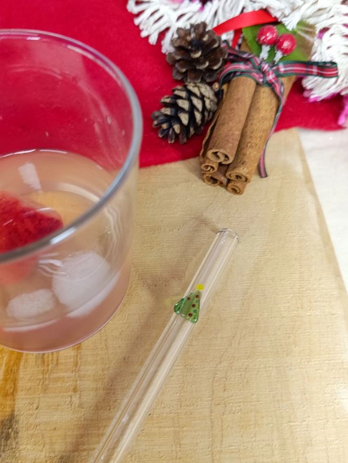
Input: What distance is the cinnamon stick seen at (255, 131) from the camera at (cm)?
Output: 31.0 centimetres
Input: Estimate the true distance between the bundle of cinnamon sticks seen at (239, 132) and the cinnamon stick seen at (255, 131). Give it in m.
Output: 0.010 metres
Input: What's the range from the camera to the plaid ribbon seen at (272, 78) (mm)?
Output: 321 millimetres
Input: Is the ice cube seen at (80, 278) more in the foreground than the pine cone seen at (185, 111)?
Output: yes
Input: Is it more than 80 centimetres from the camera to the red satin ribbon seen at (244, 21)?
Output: no
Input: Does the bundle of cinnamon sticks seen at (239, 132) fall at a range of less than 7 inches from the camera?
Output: no
